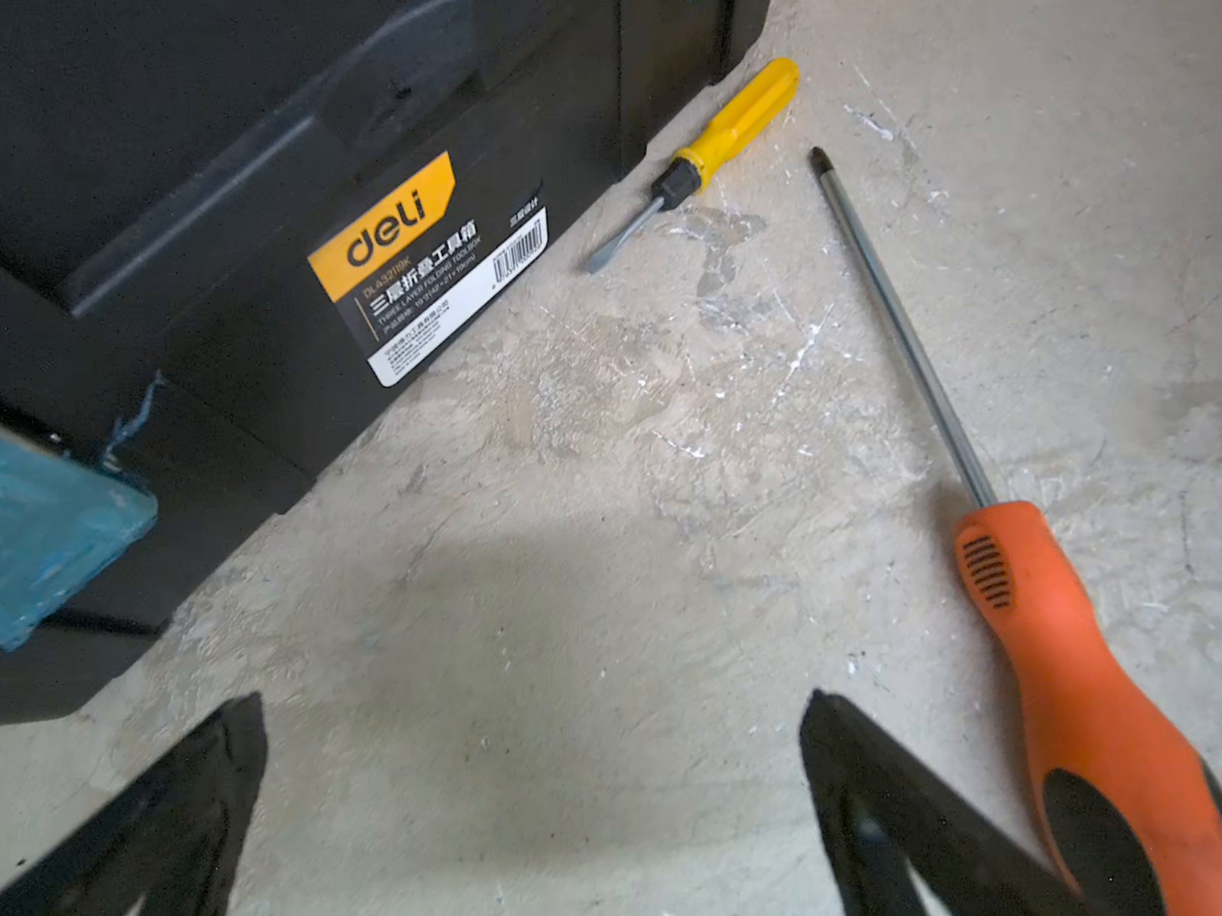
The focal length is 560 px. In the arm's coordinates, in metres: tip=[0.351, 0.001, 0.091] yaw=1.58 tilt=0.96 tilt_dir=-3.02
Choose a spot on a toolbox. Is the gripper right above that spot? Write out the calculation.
Toolbox: at (263, 177)
Going straight down, the gripper lands at: (583, 727)
Gap right in the picture ≈ -0.052 m
Gap up in the picture ≈ 0.095 m
Picture right, in the arm's axes = (cos(yaw), sin(yaw)) = (cos(1.58), sin(1.58)) = (-0.009, 1.000)
Picture up, in the arm's axes = (-sin(yaw), cos(yaw)) = (-1.000, -0.009)
Move = gap right * picture right + gap up * picture up = -0.052 * (-0.009, 1.000) + 0.095 * (-1.000, -0.009) = (-0.095, -0.053) m
New position = tip + move = (0.351, 0.001) + (-0.095, -0.053) = (0.256, -0.052) m
Length of the move = sqrt((-0.095)^2 + (-0.053)^2) = 0.109 m
Lined up (within 0.02 m)? 0.109 >= 0.02, so no
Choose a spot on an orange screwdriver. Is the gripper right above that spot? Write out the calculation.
Orange screwdriver: at (1074, 701)
Going straight down, the gripper lands at: (583, 727)
Gap right in the picture ≈ 0.118 m
Gap up in the picture ≈ 0.005 m
Picture right, in the arm's axes = (cos(yaw), sin(yaw)) = (cos(1.58), sin(1.58)) = (-0.009, 1.000)
Picture up, in the arm's axes = (-sin(yaw), cos(yaw)) = (-1.000, -0.009)
Move = gap right * picture right + gap up * picture up = 0.118 * (-0.009, 1.000) + 0.005 * (-1.000, -0.009) = (-0.006, 0.118) m
New position = tip + move = (0.351, 0.001) + (-0.006, 0.118) = (0.345, 0.119) m
Length of the move = sqrt((-0.006)^2 + 0.118^2) = 0.118 m
Lined up (within 0.02 m)? 0.118 >= 0.02, so no
